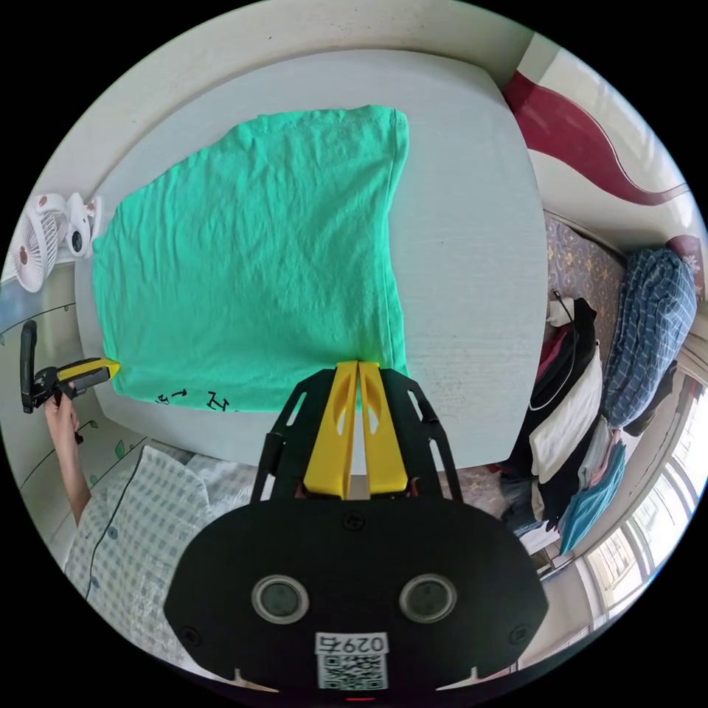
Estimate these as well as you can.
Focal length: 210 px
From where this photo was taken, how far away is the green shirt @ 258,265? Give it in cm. Roughly 19.2 cm from the viewpoint.
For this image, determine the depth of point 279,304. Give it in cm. Point 279,304 sits about 20.4 cm away.
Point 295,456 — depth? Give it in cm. 6.8 cm.
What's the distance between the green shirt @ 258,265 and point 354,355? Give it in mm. Around 139 mm.
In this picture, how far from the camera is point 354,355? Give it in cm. Point 354,355 sits about 21.3 cm away.
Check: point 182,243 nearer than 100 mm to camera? no
